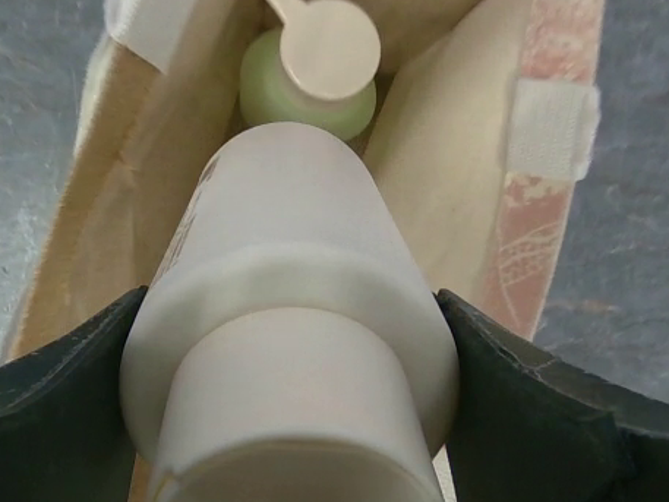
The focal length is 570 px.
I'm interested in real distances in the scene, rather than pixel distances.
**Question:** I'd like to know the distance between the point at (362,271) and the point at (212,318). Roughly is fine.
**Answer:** 1 inch

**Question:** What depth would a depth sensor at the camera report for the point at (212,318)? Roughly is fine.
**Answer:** 4 inches

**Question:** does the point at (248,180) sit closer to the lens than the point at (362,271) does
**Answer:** no

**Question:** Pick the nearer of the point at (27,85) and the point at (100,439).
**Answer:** the point at (100,439)

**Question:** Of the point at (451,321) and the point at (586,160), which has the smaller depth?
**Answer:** the point at (451,321)

